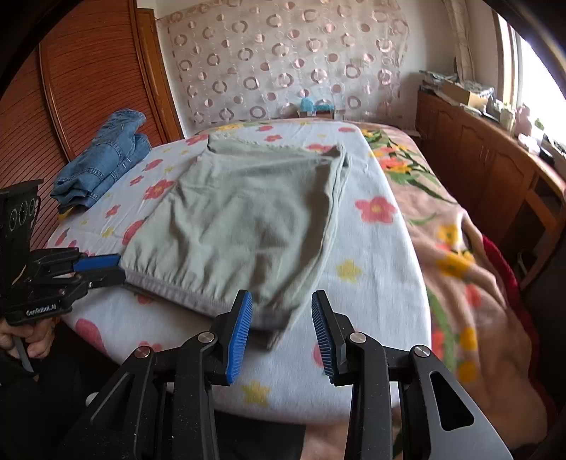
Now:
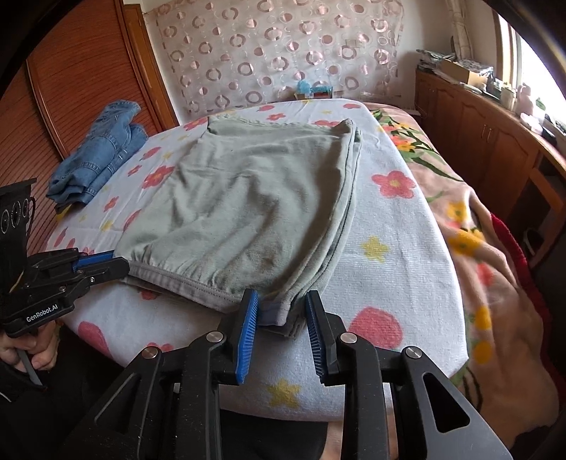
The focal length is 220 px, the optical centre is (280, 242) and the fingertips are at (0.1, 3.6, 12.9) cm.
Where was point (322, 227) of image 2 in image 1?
[310, 247]
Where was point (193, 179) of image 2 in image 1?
[191, 195]
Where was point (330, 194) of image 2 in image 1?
[318, 217]
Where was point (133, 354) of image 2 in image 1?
[127, 352]
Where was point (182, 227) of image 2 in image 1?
[179, 240]
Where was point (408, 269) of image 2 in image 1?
[378, 291]
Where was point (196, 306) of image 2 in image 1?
[188, 311]
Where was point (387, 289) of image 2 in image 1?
[356, 308]
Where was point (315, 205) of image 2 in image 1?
[302, 226]
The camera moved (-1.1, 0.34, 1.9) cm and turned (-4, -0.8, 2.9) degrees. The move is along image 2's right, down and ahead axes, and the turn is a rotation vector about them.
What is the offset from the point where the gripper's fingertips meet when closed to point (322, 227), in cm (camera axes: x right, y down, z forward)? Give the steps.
Same point in image 1: (310, 247)
Lens distortion: small
Without the rotation = (310, 247) rotated by (4, 0.8, -2.9) degrees = (313, 230)
Disparity in x = 313 - 322 = -9 px, too small to triangulate
Estimated depth ≈ 15.7 cm
Right of the camera = (x - centre x) * depth / focal length = (322 - 280) * 15.7 / 220 = 3.0 cm
Down from the camera = (y - centre y) * depth / focal length = (227 - 242) * 15.7 / 220 = -1.1 cm
Offset = (right, down, depth) - fingertips = (3.0, -1.1, 15.7) - (0.1, 3.6, 12.9) = (2.9, -4.7, 2.8) cm
Between the fingers? no
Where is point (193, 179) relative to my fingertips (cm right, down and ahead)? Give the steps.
Same point in image 1: (191, 195)
Lens distortion: small
Without the rotation = (191, 195) rotated by (4, 0.8, -2.9) degrees = (190, 184)
Disparity in y = 184 - 179 = 5 px, too small to triangulate
Estimated depth ≈ 23.6 cm
Right of the camera ≈ -10.3 cm
Down from the camera ≈ -7.4 cm
Offset = (right, down, depth) - fingertips = (-10.3, -7.4, 23.6) - (0.1, 3.6, 12.9) = (-10.4, -11.0, 10.7) cm
Between the fingers? no
